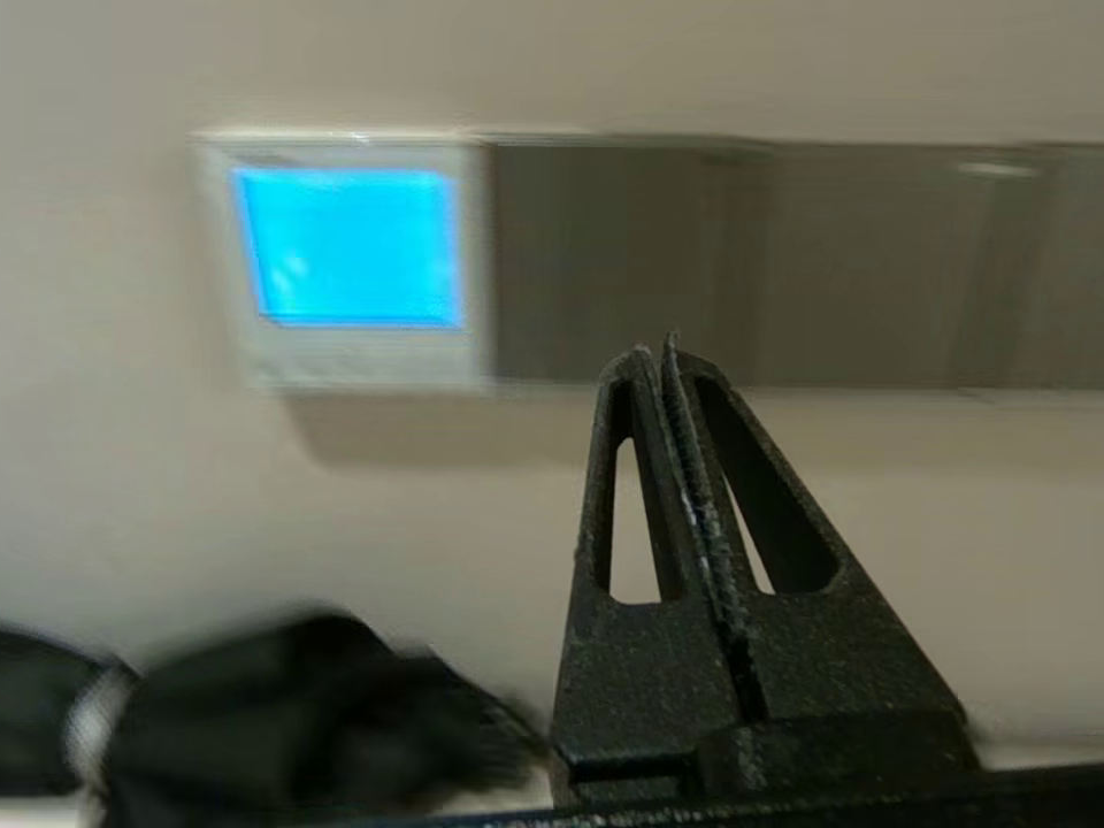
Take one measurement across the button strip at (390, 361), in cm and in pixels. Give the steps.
Real size ~ 7.7 cm
Edges: (253, 361), (476, 361)
Size in pixels = 476 - 253 = 223 px
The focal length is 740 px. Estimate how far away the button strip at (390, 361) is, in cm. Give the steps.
Distance from the camera = focal length * real size / size in pixels = 740 * 7.7 / 223 = 25.6 cm
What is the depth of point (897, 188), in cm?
23.0
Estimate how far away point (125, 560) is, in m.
0.32
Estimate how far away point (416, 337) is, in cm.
24.9
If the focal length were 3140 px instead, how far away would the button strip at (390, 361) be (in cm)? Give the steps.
Distance from the camera = focal length * real size / size in pixels = 3140 * 7.7 / 223 = 108.4 cm
